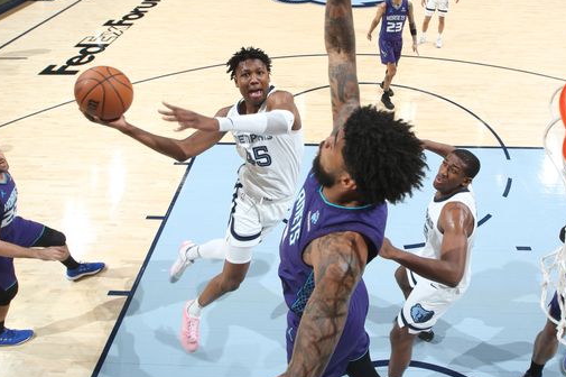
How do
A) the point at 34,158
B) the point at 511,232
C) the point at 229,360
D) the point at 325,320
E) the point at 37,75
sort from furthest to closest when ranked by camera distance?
the point at 37,75
the point at 34,158
the point at 511,232
the point at 229,360
the point at 325,320

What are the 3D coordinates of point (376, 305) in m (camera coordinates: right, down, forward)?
(0.71, 0.88, 3.86)

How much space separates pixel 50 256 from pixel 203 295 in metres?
1.00

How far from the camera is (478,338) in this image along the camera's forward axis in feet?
11.7

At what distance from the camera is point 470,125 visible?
20.0ft

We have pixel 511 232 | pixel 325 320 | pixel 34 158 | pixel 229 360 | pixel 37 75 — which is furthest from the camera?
pixel 37 75

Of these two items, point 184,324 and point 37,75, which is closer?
point 184,324

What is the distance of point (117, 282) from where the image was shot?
4.27m

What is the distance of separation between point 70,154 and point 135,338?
2.98m

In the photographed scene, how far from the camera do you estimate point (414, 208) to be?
190 inches

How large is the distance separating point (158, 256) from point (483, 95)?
4893 mm

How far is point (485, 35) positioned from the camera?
9.05 m

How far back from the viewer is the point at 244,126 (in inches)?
105

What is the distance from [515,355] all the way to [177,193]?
11.1 feet

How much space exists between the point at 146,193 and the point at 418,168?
3.91 meters

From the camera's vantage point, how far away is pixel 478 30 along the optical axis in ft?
30.4

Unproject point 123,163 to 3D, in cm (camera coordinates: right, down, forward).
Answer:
(-175, -29, 579)

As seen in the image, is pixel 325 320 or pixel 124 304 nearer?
pixel 325 320

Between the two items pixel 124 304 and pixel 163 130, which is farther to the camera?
pixel 163 130

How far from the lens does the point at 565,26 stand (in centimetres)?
935

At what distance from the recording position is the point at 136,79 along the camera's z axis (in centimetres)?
775

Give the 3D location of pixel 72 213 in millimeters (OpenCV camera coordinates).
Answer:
(-1990, 226, 5056)

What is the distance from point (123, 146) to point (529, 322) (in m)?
4.68
